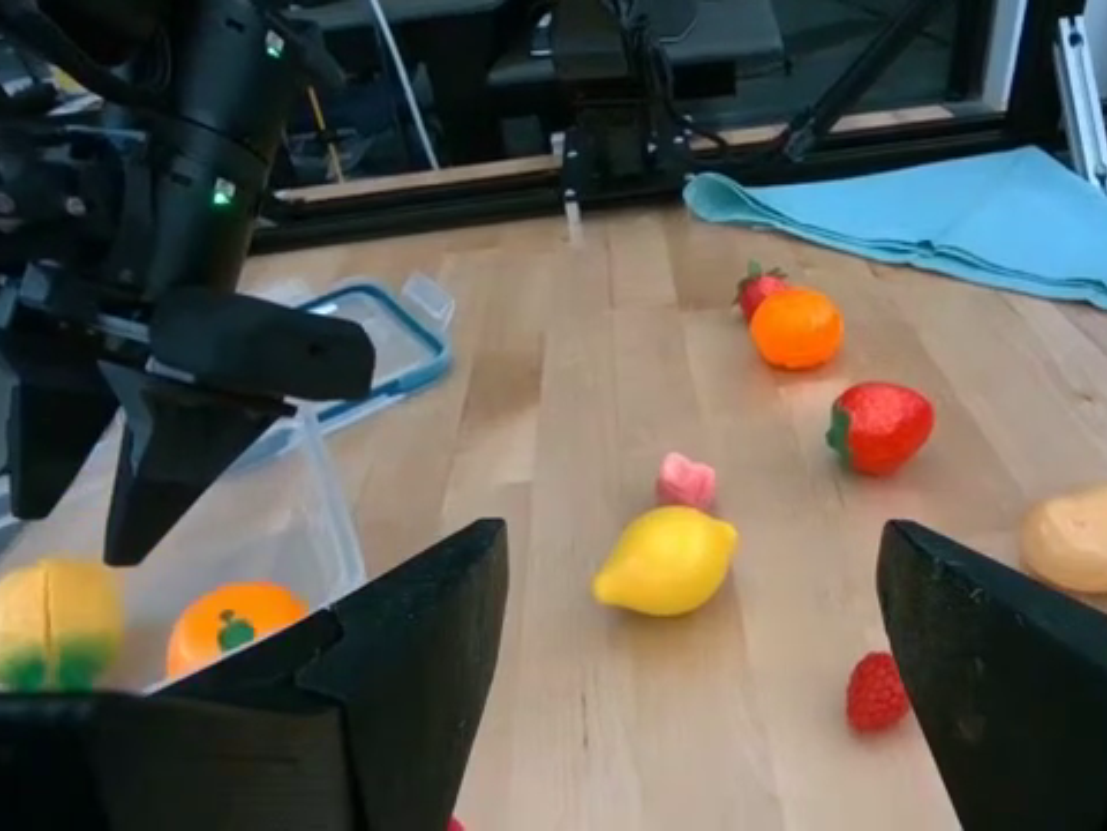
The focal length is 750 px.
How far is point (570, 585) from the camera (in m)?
0.334
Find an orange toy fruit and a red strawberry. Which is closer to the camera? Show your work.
Orange toy fruit: pixel (794, 322), depth: about 43.1 cm
Red strawberry: pixel (877, 691), depth: about 26.1 cm
Compare the depths: 26.1 < 43.1
Answer: red strawberry
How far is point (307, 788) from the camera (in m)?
0.053
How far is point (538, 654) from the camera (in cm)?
30.7
